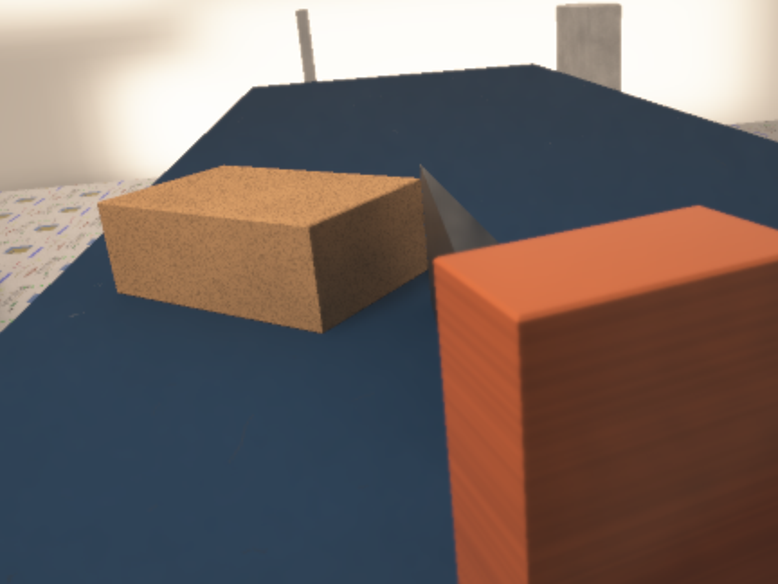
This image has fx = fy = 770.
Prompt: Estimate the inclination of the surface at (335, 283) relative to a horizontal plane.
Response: Approx. 90°

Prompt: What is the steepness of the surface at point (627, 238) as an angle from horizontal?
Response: Approx. 0°

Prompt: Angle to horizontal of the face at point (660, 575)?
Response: Approx. 90°

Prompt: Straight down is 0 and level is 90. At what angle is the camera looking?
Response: Approx. 69°

